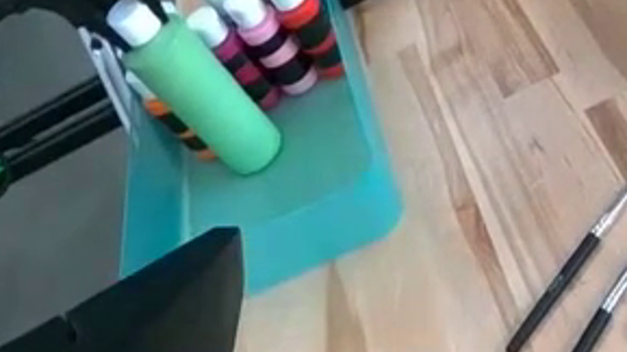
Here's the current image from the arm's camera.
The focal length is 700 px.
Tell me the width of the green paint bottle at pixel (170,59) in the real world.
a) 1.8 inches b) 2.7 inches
a) 1.8 inches
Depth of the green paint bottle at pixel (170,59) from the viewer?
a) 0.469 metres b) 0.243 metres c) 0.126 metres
a) 0.469 metres
